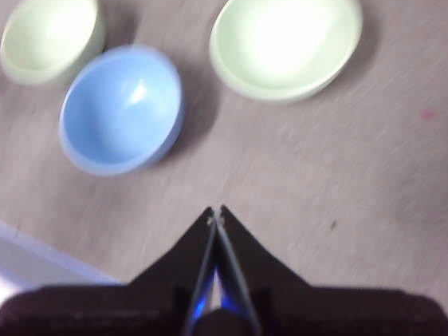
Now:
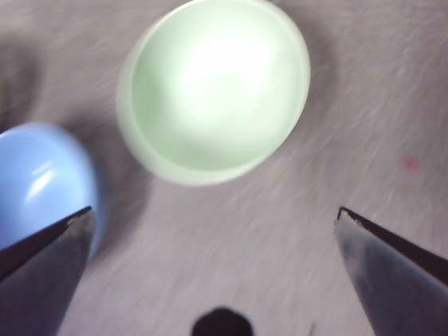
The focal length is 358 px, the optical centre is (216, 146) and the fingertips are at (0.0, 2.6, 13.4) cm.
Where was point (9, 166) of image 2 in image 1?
[114, 80]
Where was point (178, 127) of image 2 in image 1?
[250, 66]
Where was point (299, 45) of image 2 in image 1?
[351, 13]
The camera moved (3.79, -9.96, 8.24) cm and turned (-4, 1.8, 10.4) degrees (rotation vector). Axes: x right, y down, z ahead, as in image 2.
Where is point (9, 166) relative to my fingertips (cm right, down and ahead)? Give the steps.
In image 1: (114, 80)
Lens distortion: small
With the camera's turn undone = (114, 80) rotated by (4, -1.8, -10.4) degrees = (87, 74)
Disparity in y = 74 - 166 = -92 px
Pixels from centre = 74 - 146 = -72 px
Depth = (focal length * move down - pixels from centre * move ahead) / disparity = (358 * (-9.96) - (-72) * 8.24) / (-92) = (-3565.68 - (-593.28)) / (-92) = -2972.4 / (-92) = 32.3 cm
Right of the camera ~ -18.4 cm
Down from the camera ~ 1.8 cm
Offset = (right, down, depth) - fingertips = (-18.4, 1.8, 32.3) - (0.0, 2.6, 13.4) = (-18.4, -0.8, 18.9) cm
Between the fingers? no
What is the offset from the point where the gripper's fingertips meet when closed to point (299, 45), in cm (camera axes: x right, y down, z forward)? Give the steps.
In image 1: (351, 13)
Lens distortion: small
With the camera's turn undone = (351, 13) rotated by (4, -1.8, -10.4) degrees = (313, -37)
Disparity in y = -37 - 45 = -82 px
Pixels from centre = -37 - 146 = -183 px
Depth = (focal length * move down - pixels from centre * move ahead) / disparity = (358 * (-9.96) - (-183) * 8.24) / (-82) = (-3565.68 - (-1507.92)) / (-82) = -2057.76 / (-82) = 25.1 cm
Right of the camera = (x - centre x) * depth / focal length = (299 - 216) * 25.1 / 358 = 5.8 cm
Down from the camera = (y - centre y) * depth / focal length = (45 - 146) * 25.1 / 358 = -7.1 cm
Offset = (right, down, depth) - fingertips = (5.8, -7.1, 25.1) - (0.0, 2.6, 13.4) = (5.8, -9.7, 11.7) cm
Between the fingers? no
